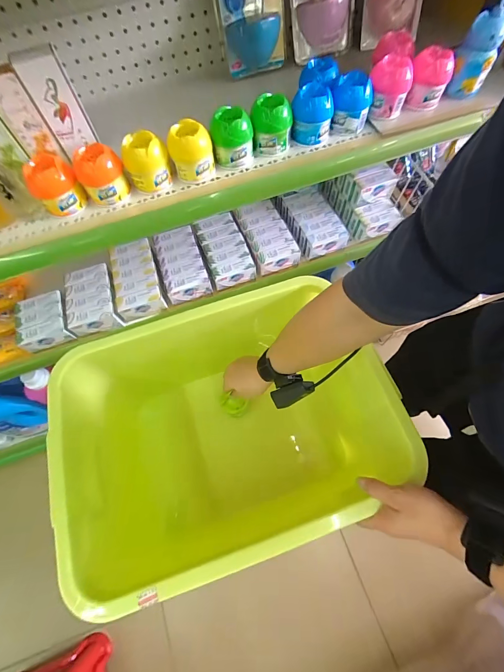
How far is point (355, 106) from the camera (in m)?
0.464
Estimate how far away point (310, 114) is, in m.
0.463
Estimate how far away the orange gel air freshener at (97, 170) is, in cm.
45.3
